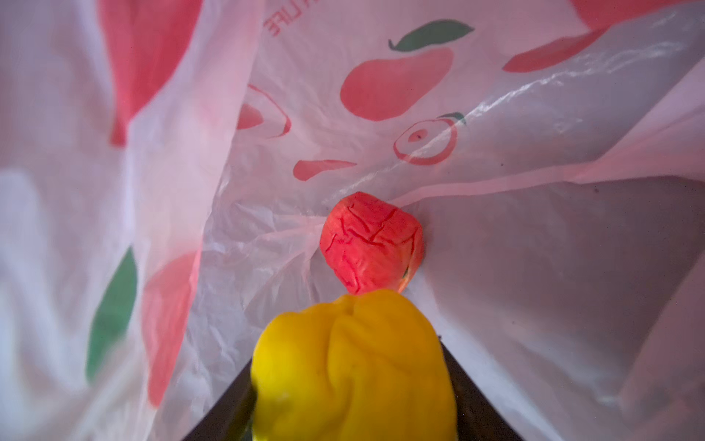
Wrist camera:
The distance between the lens and pixel x=176, y=423 is 28.5 cm.
The range from the camera to the small yellow fruit located at x=351, y=366 is 7.7 cm.
Of pixel x=200, y=387 and pixel x=546, y=130, the more distant from the viewpoint is pixel x=200, y=387.
In this image, the depth of the red fruit located at x=372, y=248 is roughly 15.3 cm.
Ranking pixel x=296, y=405 and pixel x=631, y=273 by depth, the farther comes out as pixel x=631, y=273.
